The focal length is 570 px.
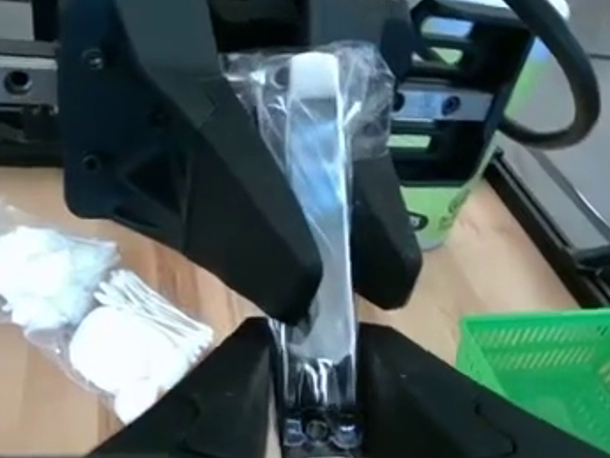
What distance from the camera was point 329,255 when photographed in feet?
0.317

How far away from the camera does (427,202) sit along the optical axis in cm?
47.7

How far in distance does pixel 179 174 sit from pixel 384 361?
58mm

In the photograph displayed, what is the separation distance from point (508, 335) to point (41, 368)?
1.025 feet

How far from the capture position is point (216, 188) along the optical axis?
0.330 feet

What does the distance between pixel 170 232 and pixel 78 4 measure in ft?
0.159

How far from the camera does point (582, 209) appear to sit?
2.266 m

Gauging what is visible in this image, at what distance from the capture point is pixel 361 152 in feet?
0.352

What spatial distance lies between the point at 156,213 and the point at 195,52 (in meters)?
0.035

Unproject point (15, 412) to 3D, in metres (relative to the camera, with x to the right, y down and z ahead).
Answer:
(-0.170, 0.107, 0.319)

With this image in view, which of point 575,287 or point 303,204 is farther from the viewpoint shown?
point 575,287

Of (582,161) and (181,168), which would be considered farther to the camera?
(582,161)

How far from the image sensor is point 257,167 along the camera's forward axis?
97mm

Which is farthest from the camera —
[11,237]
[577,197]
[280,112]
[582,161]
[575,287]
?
[582,161]

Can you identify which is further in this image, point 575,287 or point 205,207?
point 575,287

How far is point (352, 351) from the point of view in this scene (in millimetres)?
95

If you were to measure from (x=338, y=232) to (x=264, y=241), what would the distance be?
13mm

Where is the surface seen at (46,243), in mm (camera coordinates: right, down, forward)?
(-177, 10, 379)

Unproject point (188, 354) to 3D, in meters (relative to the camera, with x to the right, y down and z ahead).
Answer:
(-0.075, 0.080, 0.358)

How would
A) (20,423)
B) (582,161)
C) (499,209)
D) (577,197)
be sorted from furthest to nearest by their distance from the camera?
(582,161)
(577,197)
(499,209)
(20,423)

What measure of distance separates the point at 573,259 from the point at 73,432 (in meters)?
0.429

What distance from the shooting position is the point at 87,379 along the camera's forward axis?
1.120 feet

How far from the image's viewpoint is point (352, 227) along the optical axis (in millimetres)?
100
